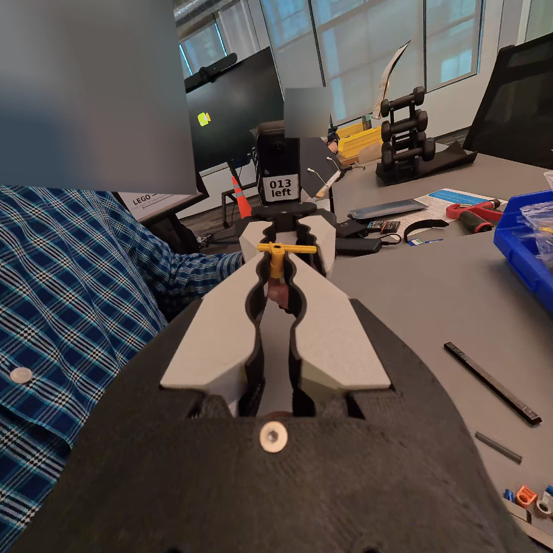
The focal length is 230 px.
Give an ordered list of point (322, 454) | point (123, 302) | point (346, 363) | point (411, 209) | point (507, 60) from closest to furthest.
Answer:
point (322, 454), point (346, 363), point (123, 302), point (411, 209), point (507, 60)

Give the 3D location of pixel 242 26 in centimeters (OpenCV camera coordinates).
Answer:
(-52.8, -386.7, 359.1)

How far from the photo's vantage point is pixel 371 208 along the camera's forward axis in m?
0.739

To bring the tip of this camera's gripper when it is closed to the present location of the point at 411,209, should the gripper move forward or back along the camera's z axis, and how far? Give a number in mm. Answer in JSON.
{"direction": "forward", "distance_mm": 522}

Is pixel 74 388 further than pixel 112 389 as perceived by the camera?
Yes

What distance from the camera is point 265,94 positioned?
2.990m

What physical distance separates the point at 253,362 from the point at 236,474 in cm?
2.9

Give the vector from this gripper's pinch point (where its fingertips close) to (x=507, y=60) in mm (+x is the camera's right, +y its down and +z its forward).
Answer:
(856, -786, 707)

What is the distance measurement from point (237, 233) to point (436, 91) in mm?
5357

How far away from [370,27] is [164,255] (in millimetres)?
5179

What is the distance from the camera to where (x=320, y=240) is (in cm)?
16.6

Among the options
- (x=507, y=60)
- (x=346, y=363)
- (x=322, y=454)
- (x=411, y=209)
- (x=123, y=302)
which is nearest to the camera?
(x=322, y=454)

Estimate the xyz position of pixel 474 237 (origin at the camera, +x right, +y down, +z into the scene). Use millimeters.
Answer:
(402, -80, 472)

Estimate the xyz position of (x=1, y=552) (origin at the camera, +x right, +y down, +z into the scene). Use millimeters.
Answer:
(-159, 159, 134)

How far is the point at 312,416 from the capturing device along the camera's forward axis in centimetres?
28.1

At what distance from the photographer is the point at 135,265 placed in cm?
34.3

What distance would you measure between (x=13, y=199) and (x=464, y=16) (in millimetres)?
5673

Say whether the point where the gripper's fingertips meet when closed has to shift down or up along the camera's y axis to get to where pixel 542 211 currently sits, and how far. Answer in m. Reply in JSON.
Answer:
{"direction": "up", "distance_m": 0.079}

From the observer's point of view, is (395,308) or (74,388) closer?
(74,388)

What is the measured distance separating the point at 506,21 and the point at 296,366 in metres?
5.723

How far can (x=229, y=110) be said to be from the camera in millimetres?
3140

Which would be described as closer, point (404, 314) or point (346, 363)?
point (346, 363)

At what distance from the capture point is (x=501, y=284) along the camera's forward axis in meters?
0.356

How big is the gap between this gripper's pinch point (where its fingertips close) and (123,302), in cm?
20.5

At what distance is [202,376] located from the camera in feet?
0.214

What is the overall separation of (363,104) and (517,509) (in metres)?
5.242

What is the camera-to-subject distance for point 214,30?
3.737m
